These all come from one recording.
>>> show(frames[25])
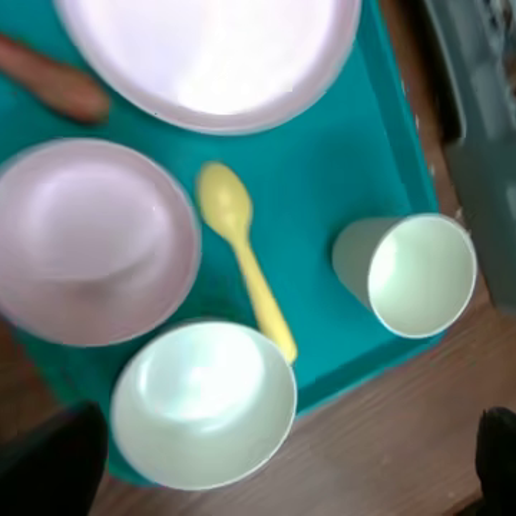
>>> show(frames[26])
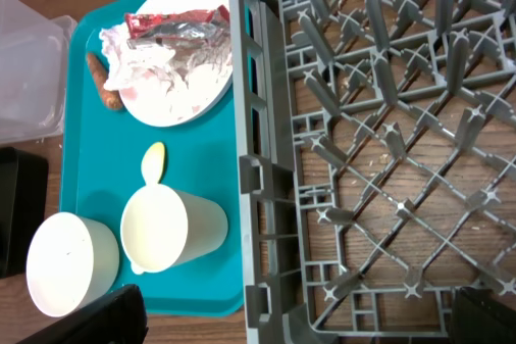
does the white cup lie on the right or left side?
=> left
